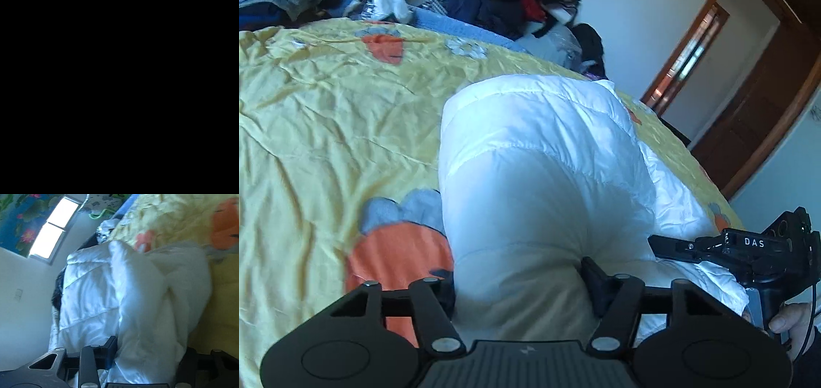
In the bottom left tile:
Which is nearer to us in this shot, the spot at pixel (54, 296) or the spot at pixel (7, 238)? The spot at pixel (54, 296).
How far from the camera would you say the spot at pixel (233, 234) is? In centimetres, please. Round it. ~12 cm.
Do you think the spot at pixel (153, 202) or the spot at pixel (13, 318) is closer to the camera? The spot at pixel (153, 202).
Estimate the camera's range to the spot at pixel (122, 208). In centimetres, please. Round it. ~75 cm.
